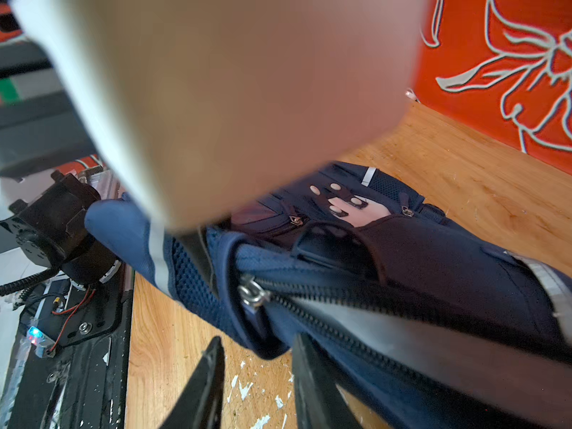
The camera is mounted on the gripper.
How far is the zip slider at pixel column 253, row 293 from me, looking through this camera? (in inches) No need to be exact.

4

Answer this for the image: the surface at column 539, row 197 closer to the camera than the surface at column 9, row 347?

no

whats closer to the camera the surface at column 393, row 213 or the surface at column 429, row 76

surface at column 393, row 213

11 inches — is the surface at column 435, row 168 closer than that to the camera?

no

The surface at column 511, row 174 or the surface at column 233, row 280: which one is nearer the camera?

surface at column 233, row 280

